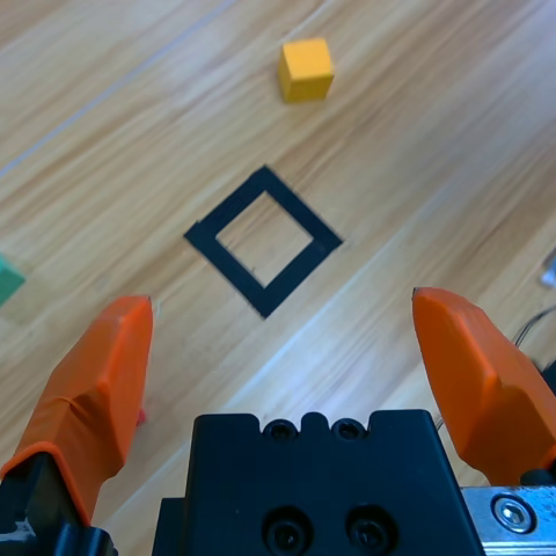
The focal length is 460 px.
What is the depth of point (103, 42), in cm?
44.0
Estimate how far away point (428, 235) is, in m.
0.42
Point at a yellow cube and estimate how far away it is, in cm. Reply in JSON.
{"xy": [306, 68], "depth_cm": 40.3}
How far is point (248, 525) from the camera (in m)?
0.06
